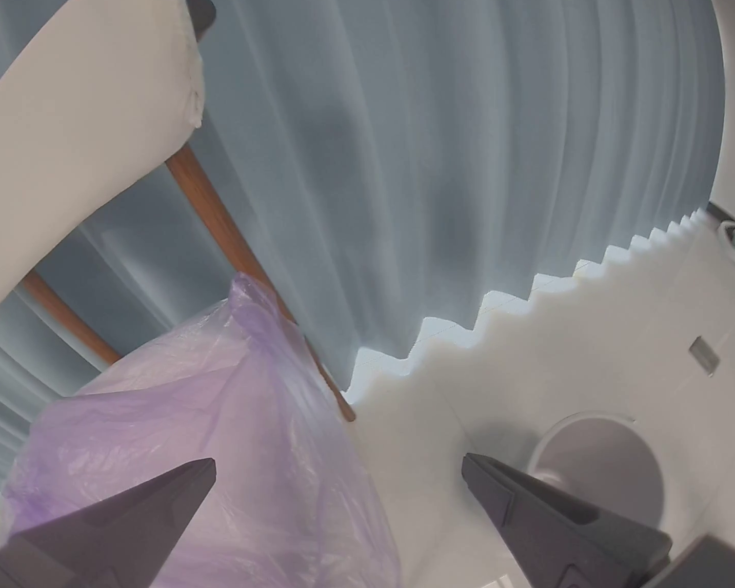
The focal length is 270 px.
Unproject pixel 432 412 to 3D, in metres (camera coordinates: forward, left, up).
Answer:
(0.570, -0.156, -0.268)

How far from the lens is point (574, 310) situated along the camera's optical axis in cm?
68.5

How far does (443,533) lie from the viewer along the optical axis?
14.85 inches

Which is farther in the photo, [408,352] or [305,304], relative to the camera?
[408,352]

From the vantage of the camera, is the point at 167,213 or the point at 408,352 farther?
the point at 408,352

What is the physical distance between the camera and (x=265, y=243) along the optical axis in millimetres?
333

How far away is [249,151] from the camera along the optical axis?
279 millimetres

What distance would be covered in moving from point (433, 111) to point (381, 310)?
37.4 centimetres

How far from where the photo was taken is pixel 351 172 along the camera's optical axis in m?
0.366

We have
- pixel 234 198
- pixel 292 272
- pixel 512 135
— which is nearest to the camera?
pixel 234 198

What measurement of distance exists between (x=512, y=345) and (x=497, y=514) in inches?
27.03

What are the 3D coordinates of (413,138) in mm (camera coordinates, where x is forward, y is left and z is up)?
(409, -79, 255)

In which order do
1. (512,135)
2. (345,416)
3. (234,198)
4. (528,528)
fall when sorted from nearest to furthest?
1. (528,528)
2. (234,198)
3. (512,135)
4. (345,416)

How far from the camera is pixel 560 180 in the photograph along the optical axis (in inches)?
18.91

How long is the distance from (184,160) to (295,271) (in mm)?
230

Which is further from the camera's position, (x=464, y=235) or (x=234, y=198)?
(x=464, y=235)

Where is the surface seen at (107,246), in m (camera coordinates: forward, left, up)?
(0.254, 0.340, 0.077)

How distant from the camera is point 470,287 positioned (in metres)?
0.595

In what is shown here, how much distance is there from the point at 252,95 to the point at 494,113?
12.91 inches

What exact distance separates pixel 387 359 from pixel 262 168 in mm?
553

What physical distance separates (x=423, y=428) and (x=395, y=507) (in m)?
0.182

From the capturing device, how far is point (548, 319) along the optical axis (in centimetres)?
68.7

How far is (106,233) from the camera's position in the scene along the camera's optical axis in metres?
0.246
